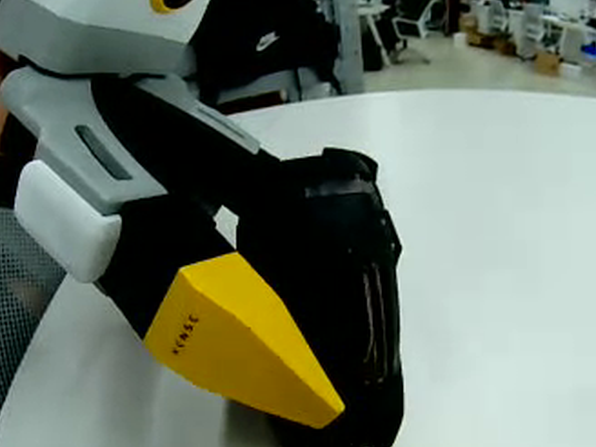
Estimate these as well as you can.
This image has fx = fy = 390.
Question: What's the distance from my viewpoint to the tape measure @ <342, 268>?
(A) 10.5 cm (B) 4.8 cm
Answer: A

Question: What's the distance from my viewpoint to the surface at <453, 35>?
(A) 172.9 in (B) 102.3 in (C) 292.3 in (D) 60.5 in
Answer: A

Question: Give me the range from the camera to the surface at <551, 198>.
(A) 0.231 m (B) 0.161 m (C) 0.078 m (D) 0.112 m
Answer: A

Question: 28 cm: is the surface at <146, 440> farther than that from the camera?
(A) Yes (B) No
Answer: B

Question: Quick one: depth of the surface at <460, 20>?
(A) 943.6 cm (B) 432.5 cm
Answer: B

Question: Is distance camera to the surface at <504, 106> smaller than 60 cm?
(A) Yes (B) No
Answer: A

